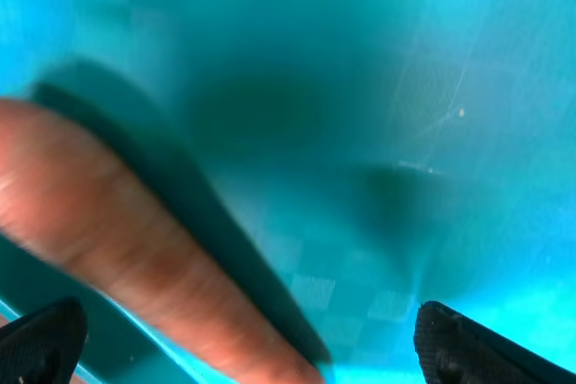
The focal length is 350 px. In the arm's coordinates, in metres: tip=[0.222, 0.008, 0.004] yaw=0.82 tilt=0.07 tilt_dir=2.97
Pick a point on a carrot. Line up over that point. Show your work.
Carrot: at (17, 163)
Spot straight below the gripper: (248, 305)
Offset right in the image: about -0.047 m
Offset up in the image: about 0.046 m
Image right, in the arm's axes = (cos(yaw), sin(yaw)) = (cos(0.82), sin(0.82)) = (0.682, 0.731)
Image up, in the arm's axes = (-sin(yaw), cos(yaw)) = (-0.731, 0.682)
Move = offset right * image right + offset up * image up = -0.047 * (0.682, 0.731) + 0.046 * (-0.731, 0.682) = (-0.066, -0.003) m
Goal = tip + move = (0.222, 0.008) + (-0.066, -0.003) = (0.156, 0.005) m
Length of the move = sqrt((-0.066)^2 + (-0.003)^2) = 0.066 m
Lined up before the move (within 0.02 m)? 0.066 >= 0.02, so no
